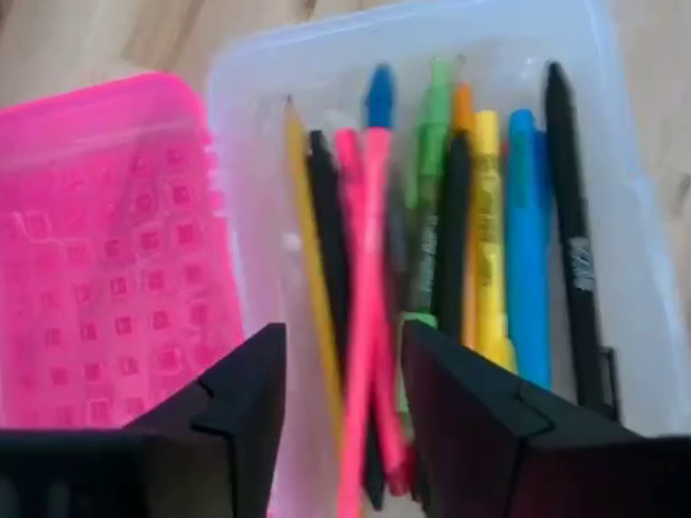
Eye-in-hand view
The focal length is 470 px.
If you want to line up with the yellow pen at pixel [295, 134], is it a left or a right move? Left
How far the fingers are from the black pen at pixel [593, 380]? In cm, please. ~10.5 centimeters
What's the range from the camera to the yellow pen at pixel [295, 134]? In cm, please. ~18.1 centimeters
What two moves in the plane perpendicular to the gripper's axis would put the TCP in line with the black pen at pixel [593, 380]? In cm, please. Right: 8.9 centimeters / down: 3.7 centimeters
